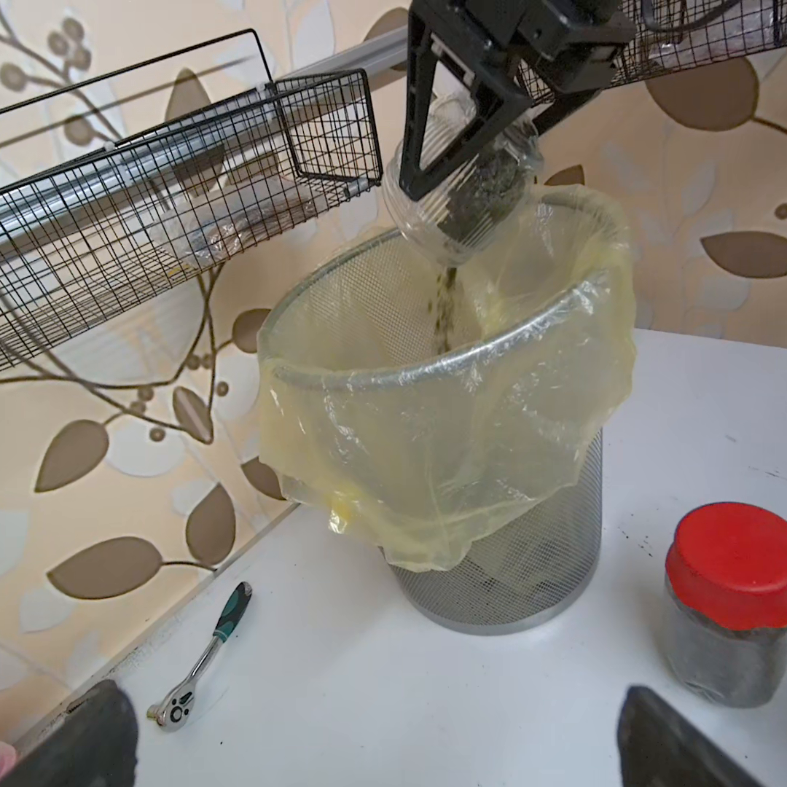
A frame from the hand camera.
How far is it, along the gripper's heading, from the fingertips to the red-lidded jar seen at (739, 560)? Measure in millimetres. 157 millimetres
Sideways, where's the red-lidded jar compared to the fingertips? Measure in millimetres. Right: 207 millimetres
